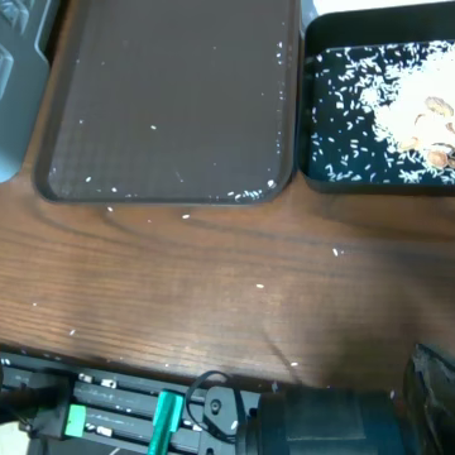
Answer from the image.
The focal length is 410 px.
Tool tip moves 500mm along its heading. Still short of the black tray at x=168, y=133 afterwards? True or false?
false
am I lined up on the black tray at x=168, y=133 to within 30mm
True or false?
false
